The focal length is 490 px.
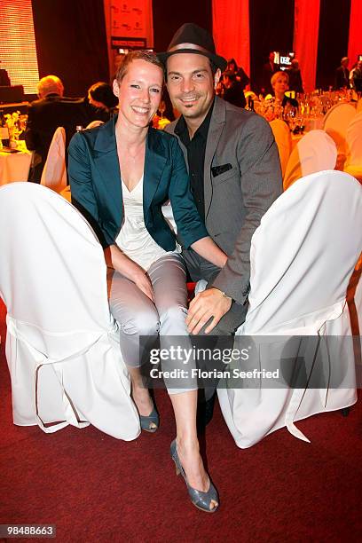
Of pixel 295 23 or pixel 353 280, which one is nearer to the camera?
pixel 353 280

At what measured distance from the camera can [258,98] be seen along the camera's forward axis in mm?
6824

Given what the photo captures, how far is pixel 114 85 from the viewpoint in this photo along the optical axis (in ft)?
6.26

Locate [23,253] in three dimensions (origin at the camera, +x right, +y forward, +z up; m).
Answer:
(-0.51, 1.57, 0.06)

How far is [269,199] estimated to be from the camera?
181 cm

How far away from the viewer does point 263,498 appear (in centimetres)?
163

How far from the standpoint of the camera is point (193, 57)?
188cm

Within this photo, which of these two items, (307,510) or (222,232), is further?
(222,232)

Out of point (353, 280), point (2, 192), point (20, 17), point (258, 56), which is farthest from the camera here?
point (258, 56)

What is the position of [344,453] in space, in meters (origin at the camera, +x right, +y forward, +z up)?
(0.61, 1.80, -0.68)

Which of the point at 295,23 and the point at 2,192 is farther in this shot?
the point at 295,23

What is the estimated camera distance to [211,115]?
195 centimetres

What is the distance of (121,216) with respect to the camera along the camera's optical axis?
1.89 metres

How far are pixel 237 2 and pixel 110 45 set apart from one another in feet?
11.6

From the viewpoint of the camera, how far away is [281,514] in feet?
5.14

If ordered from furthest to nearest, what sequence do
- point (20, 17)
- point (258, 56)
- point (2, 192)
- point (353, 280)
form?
1. point (258, 56)
2. point (20, 17)
3. point (353, 280)
4. point (2, 192)

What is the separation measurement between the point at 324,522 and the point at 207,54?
67.2 inches

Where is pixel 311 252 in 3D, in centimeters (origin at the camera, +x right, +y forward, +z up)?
(42, 157, 6)

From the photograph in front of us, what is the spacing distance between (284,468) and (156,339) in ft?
2.15

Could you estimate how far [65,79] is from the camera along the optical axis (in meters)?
9.20

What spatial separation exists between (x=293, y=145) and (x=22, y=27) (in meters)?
6.67

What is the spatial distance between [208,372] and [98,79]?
349 inches

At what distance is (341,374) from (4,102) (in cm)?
646
